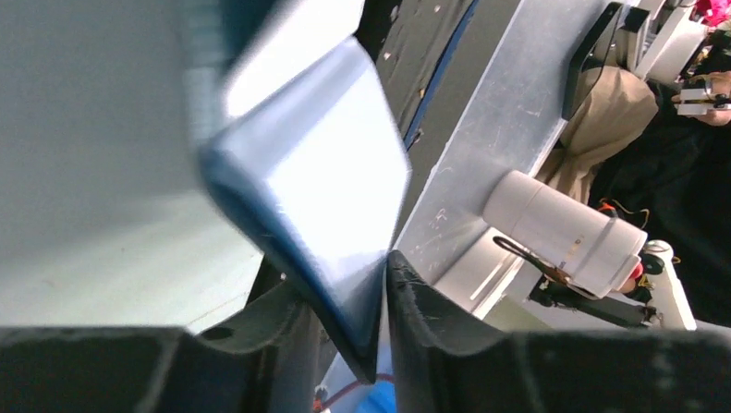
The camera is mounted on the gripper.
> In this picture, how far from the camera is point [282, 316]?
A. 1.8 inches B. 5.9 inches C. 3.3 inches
C.
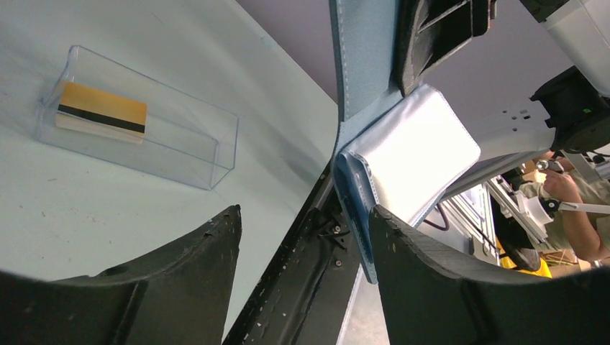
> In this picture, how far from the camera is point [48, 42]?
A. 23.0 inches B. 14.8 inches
B.
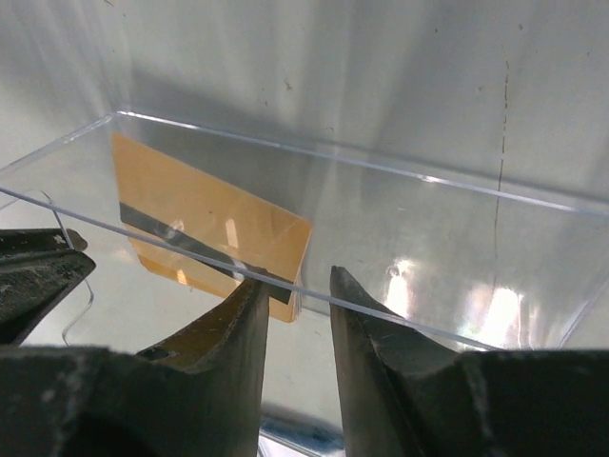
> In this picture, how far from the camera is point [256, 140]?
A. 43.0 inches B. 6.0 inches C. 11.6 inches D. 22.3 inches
B.
